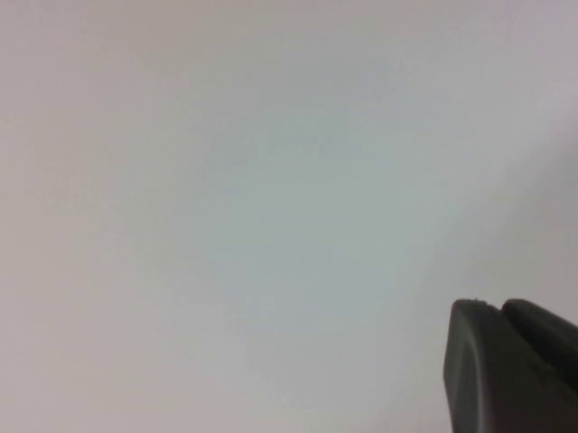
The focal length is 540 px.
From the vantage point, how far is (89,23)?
34.2 centimetres

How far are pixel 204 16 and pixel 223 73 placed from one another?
36 mm

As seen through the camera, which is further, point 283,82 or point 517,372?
point 283,82

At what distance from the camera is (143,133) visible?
1.153 feet

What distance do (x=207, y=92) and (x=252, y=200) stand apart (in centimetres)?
7.4

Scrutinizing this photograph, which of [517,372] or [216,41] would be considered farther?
[216,41]

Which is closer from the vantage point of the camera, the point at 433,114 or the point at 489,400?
the point at 489,400

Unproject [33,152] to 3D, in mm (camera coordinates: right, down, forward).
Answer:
(-163, -46, 357)

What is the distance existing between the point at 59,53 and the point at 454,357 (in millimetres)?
325

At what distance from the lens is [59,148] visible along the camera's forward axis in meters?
0.356

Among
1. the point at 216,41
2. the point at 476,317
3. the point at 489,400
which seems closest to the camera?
the point at 489,400

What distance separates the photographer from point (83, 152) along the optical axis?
355 mm

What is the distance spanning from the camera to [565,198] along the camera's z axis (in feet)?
1.138

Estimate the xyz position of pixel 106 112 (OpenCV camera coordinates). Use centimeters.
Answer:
(-11.5, -7.1, 35.0)

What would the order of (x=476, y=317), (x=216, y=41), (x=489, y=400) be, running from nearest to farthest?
(x=489, y=400)
(x=476, y=317)
(x=216, y=41)

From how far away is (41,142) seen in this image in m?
0.355

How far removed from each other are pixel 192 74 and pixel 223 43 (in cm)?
2.7

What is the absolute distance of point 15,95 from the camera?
352mm

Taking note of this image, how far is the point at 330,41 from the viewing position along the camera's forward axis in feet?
1.106

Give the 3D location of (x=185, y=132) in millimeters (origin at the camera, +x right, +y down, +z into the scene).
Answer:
(-64, -59, 350)

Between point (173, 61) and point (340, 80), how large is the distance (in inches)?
4.12

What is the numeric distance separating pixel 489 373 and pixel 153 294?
31.5 cm

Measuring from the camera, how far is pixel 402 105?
341 mm
